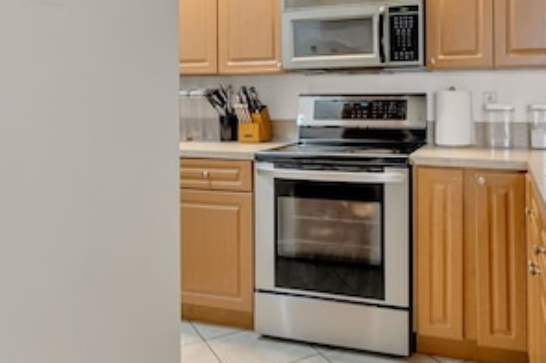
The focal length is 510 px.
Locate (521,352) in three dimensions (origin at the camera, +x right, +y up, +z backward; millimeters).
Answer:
(1070, -723, -2181)

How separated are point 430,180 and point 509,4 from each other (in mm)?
949

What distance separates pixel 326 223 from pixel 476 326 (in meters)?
0.79

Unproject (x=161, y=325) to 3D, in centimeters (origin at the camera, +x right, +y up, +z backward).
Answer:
(-23, -30, -124)

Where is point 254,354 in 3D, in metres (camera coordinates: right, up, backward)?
(-0.06, -0.76, -2.52)

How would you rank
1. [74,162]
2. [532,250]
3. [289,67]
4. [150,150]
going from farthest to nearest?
[289,67] → [532,250] → [150,150] → [74,162]

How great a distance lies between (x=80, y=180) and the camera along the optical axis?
3.24 feet

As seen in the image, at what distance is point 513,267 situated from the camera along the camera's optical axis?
6.86ft

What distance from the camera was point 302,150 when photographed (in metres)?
2.59

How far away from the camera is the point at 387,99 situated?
2709 mm

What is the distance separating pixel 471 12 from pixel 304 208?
1.26 m

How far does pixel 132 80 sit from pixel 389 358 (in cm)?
181

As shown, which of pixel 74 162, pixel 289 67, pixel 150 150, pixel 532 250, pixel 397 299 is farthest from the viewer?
pixel 289 67

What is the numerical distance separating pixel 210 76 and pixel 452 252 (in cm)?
183

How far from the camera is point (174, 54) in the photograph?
1.22m

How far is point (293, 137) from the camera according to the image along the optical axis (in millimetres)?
3110

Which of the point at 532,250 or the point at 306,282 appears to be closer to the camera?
the point at 532,250

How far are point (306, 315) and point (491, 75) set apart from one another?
1542 millimetres

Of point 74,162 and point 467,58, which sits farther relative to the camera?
point 467,58

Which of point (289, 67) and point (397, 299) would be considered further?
point (289, 67)

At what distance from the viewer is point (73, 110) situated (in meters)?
0.96

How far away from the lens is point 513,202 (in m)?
2.05

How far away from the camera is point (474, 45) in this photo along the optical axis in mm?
2330
